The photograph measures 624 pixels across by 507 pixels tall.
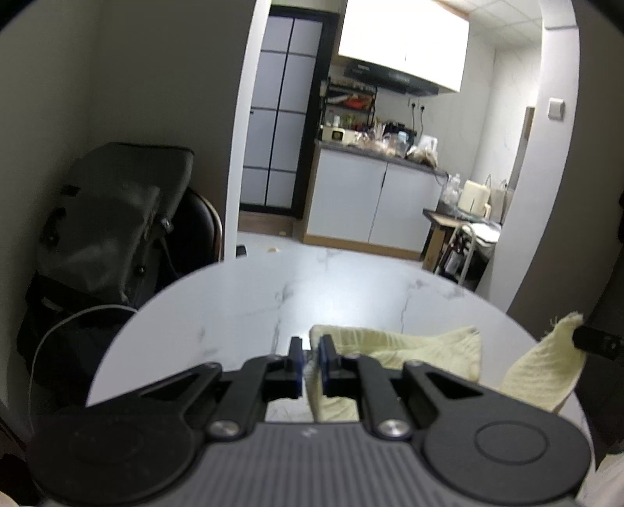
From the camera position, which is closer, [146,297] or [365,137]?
[146,297]

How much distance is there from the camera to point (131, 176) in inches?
21.34

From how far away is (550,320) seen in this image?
41.29 inches

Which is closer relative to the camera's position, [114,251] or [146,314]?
[146,314]

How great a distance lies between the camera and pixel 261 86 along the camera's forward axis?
2.00 m

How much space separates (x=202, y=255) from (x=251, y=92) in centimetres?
56.0

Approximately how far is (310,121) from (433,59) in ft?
3.72

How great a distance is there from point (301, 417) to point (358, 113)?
232.2 centimetres

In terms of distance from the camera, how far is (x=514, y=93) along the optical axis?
5.227ft

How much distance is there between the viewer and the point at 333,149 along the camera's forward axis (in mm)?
1808

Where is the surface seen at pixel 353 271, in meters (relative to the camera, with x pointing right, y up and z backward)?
(0.070, 0.003, -0.439)

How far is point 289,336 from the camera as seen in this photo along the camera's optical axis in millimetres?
291

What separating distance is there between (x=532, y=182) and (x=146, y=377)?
1366 mm

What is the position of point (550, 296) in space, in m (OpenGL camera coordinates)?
(1.154, -0.109, -1.004)

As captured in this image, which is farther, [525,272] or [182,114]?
[525,272]

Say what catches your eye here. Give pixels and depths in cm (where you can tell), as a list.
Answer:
- pale yellow terry towel (406, 349)
- round white marble table (242, 312): 30.8 cm

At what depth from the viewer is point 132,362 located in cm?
21.4

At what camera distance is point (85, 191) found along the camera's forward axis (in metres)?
0.48
